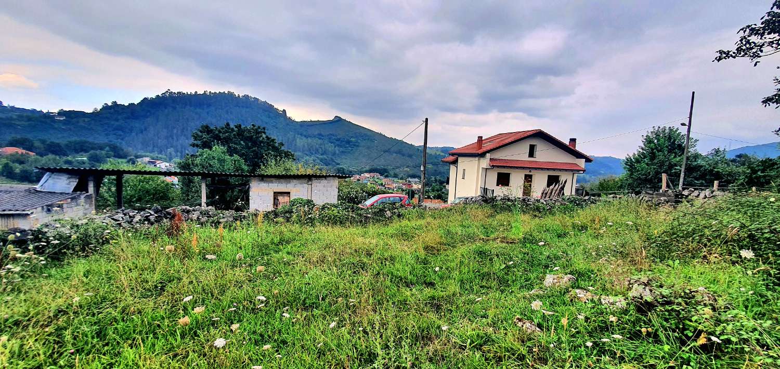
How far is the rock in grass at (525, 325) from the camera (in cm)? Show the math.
Opposite edges: (513, 320), (541, 331)
Actual span ≈ 26.6 cm
Apparent span = √((541 − 513)² + (331 − 320)²) = 30 px
Focal length ≈ 270 px
Distance from the camera = focal length × actual span / apparent span = 270 × 26.6 / 30 = 239.4 cm
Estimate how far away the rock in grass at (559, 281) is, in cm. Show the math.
Opposite edges: (543, 280), (575, 280)
Actual span ≈ 38.6 cm
Apparent span = 575 − 543 = 32 px
Distance from the camera = focal length × actual span / apparent span = 270 × 38.6 / 32 = 325.7 cm
